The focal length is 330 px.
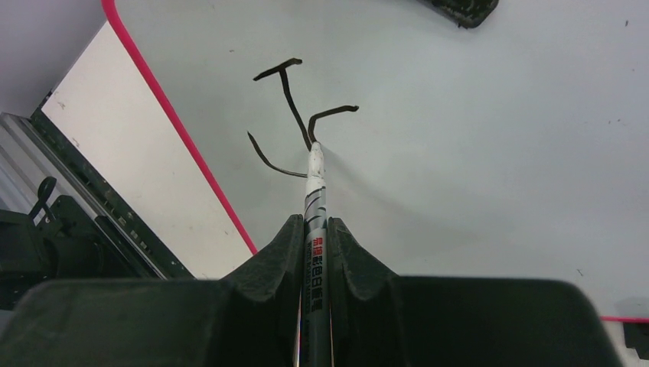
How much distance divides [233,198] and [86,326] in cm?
20.0

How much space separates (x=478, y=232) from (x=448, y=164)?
0.224ft

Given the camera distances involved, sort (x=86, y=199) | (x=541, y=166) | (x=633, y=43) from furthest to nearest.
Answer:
1. (x=86, y=199)
2. (x=541, y=166)
3. (x=633, y=43)

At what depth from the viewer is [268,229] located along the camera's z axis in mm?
243

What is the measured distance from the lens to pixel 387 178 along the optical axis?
0.645 feet

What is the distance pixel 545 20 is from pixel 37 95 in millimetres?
665

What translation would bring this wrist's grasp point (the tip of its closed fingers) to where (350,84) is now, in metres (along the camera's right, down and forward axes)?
(0.016, -0.065, 0.007)

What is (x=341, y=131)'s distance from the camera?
17.6 cm

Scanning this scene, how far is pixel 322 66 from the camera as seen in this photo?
15.1 cm

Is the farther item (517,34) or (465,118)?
(465,118)

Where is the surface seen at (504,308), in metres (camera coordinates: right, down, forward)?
(0.017, 0.012, 0.031)

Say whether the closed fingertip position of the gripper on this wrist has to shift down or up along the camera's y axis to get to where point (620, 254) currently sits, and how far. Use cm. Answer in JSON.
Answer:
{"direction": "down", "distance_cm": 3.1}

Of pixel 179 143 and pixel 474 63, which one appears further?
pixel 179 143

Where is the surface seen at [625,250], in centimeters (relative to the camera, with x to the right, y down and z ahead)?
(20.6, 4.6, 22.3)

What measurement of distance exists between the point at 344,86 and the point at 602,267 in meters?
0.233

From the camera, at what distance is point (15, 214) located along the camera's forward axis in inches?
12.74

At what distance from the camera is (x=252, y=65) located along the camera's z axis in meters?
0.155

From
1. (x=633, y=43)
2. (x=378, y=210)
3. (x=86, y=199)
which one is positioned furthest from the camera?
(x=86, y=199)

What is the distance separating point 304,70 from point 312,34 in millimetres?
17

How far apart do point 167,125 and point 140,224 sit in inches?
5.17

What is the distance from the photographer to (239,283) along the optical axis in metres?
0.076

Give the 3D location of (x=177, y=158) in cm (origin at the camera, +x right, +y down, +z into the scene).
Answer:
(-18.1, -3.1, 41.4)

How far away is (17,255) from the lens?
0.986 ft

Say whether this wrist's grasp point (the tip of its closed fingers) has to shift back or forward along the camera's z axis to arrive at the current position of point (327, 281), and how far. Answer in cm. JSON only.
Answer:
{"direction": "back", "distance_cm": 4.1}

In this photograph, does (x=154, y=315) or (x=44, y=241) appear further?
(x=44, y=241)

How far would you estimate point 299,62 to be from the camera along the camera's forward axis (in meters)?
0.152

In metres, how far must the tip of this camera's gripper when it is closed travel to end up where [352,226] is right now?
0.085
